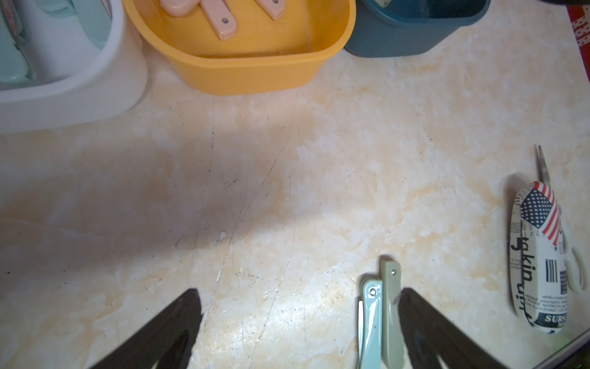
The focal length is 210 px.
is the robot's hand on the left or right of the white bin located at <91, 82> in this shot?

right

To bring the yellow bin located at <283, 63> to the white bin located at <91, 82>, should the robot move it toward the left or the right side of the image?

left

